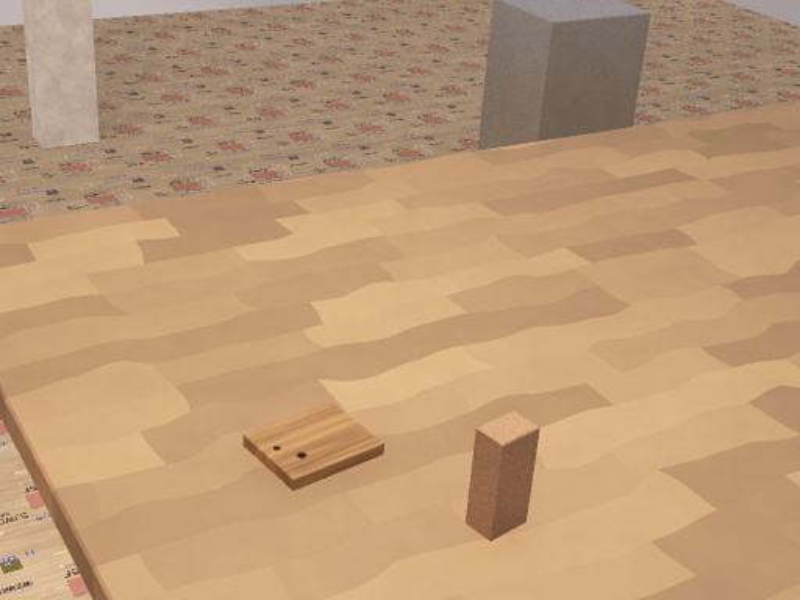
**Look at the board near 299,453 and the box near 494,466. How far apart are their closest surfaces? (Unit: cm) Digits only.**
9

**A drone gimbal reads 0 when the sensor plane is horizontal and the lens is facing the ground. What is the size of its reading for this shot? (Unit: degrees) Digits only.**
62

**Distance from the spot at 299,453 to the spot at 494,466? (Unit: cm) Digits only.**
14

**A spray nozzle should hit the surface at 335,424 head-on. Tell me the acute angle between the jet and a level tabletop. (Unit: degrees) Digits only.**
90

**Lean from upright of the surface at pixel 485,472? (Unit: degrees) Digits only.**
0

